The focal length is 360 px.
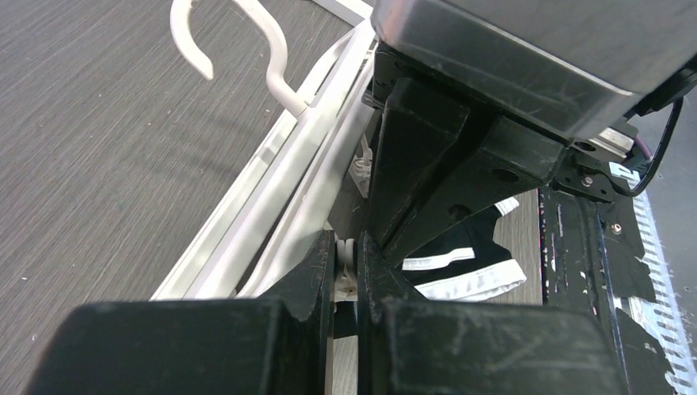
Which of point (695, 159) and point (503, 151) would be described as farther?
point (695, 159)

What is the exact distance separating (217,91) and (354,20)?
0.683 ft

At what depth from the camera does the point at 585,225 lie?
1.155 feet

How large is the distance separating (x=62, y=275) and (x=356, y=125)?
0.750ft

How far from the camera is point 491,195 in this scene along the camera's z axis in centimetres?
11.8

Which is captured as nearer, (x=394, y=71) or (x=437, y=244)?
(x=394, y=71)

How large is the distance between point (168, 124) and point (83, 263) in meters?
0.14

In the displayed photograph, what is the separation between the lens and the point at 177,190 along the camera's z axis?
0.29 meters

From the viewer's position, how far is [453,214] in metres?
0.14

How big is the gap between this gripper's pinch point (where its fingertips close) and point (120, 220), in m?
0.21

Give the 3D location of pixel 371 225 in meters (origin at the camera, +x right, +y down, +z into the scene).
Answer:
(0.010, 0.011, 0.154)

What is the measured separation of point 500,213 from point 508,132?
0.26 m

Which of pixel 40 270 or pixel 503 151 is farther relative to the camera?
pixel 40 270

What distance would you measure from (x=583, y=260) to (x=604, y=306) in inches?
1.70

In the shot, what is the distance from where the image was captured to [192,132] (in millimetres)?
323

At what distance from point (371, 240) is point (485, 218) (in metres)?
0.23

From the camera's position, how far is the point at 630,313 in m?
0.30

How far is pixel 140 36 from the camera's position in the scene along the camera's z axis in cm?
37.7

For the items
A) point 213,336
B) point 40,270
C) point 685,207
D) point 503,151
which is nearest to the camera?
point 213,336

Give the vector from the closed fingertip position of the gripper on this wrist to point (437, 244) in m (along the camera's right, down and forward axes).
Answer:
(0.077, 0.020, 0.146)

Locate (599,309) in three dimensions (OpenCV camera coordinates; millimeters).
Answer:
(218, 94, 304)

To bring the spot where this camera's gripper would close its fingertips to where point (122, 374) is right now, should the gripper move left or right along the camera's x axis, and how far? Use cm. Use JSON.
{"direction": "left", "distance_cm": 1.7}

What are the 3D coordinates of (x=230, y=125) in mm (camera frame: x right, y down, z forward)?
(-112, -71, 336)

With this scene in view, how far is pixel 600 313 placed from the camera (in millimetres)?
302

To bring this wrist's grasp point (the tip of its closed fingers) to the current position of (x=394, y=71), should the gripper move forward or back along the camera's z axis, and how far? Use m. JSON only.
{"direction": "back", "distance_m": 0.042}

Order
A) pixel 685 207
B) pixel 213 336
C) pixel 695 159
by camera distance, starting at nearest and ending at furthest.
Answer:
pixel 213 336
pixel 685 207
pixel 695 159

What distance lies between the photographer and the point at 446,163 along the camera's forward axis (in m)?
0.12
